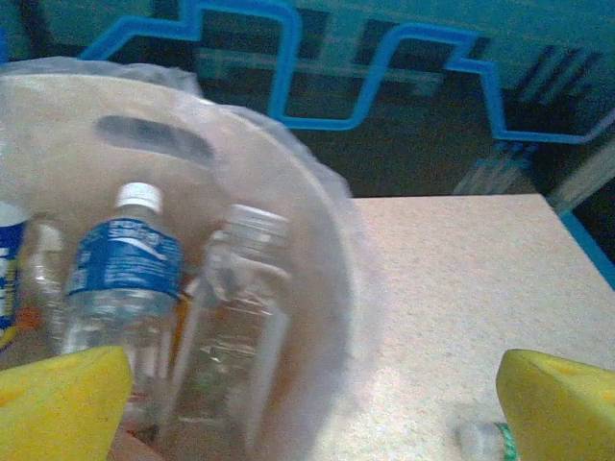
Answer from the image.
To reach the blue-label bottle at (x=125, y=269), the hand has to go left.
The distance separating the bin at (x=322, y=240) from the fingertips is 0.12 metres.
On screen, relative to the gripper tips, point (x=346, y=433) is lower.
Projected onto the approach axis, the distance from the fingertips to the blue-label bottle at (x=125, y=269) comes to 0.12 metres.
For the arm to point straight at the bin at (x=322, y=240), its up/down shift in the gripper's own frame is 0.03 metres down.
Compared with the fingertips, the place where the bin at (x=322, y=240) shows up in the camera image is higher.
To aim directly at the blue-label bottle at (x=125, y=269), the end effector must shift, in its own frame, down.
